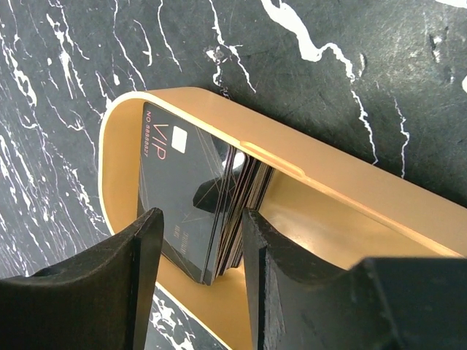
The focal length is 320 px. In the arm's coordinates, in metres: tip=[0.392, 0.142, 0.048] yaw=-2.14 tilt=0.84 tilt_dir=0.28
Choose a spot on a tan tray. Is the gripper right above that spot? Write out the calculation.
Tan tray: at (402, 213)
Spot straight below the gripper: (205, 213)
Gap right in the image ~ 0.081 m
Gap up in the image ~ 0.028 m
Image right, in the arm's axes = (cos(yaw), sin(yaw)) = (cos(-2.14), sin(-2.14)) = (-0.539, -0.842)
Image up, in the arm's axes = (-sin(yaw), cos(yaw)) = (0.842, -0.539)
Move = gap right * image right + gap up * image up = 0.081 * (-0.539, -0.842) + 0.028 * (0.842, -0.539) = (-0.020, -0.083) m
Target = tip + move = (0.392, 0.142) + (-0.020, -0.083) = (0.372, 0.059) m
Distance to move = sqrt((-0.020)**2 + (-0.083)**2) = 0.085 m
Lined up (within 0.02 m)? 0.085 >= 0.02, so no
